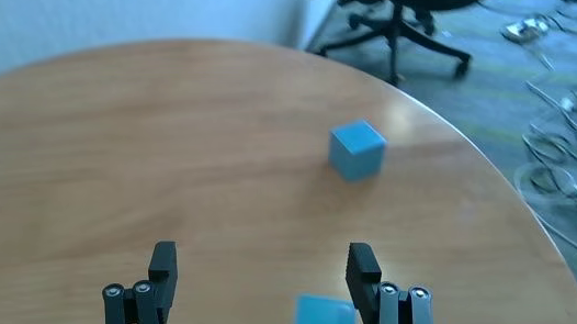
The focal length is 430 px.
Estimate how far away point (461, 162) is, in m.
0.34
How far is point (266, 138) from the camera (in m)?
0.37
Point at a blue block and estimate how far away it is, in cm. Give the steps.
Location: (358, 147)
Opposite edges: (357, 122), (357, 180)
Size in the image = 180 - 122 = 58 px
Real size: about 4.4 cm
Depth = focal length * real size / size in the image = 430 * 4.4 / 58 = 32.6 cm
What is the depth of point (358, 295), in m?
0.16
